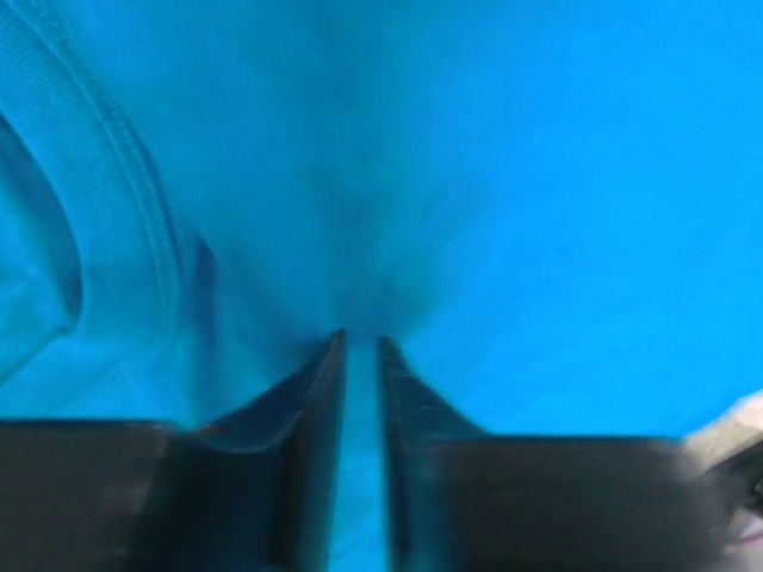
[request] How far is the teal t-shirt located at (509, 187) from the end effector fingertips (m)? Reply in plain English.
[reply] Distance is 0.076m.
